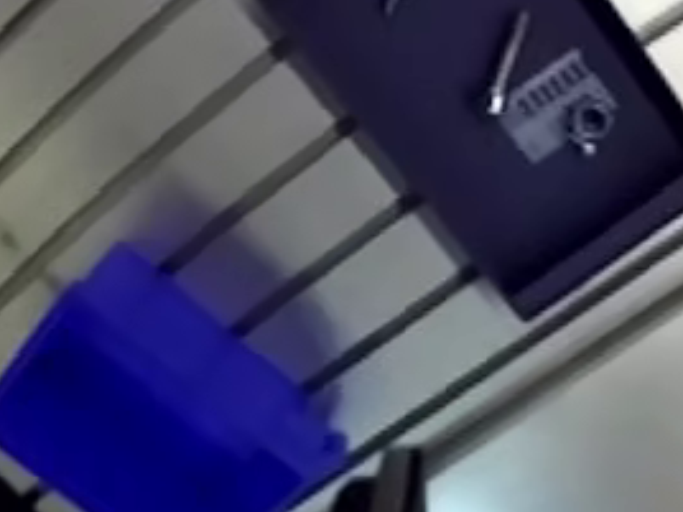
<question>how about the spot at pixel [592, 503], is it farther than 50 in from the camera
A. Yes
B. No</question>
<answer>B</answer>
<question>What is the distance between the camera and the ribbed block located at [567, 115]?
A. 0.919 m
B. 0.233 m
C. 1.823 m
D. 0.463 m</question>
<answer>D</answer>
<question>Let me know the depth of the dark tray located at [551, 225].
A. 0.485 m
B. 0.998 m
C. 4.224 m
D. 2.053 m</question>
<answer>A</answer>
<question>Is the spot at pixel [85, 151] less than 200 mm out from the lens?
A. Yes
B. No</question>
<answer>B</answer>
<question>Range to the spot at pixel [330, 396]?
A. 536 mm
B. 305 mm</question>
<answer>A</answer>
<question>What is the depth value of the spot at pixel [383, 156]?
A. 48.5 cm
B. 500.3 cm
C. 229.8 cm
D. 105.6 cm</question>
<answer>A</answer>
